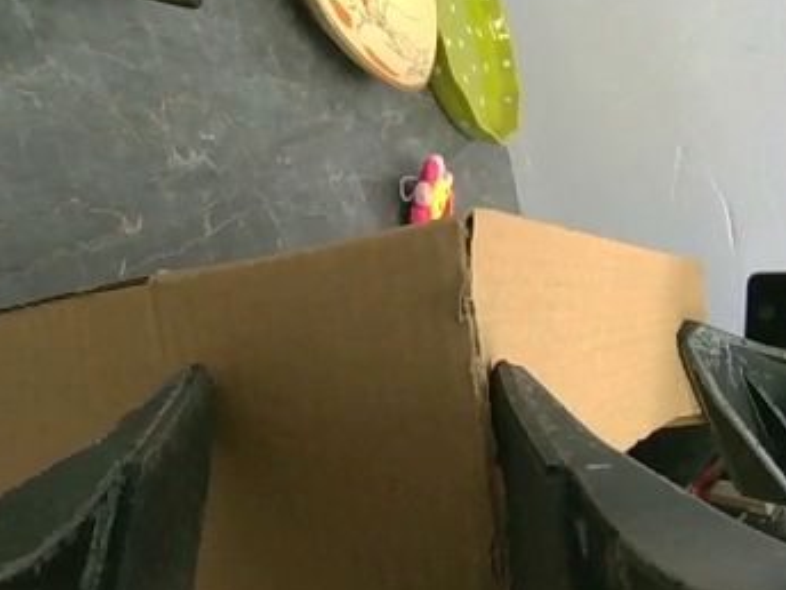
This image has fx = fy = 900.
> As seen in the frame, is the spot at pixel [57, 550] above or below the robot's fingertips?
below
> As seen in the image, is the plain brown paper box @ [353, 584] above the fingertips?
no
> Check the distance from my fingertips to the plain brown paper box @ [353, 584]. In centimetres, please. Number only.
3.1
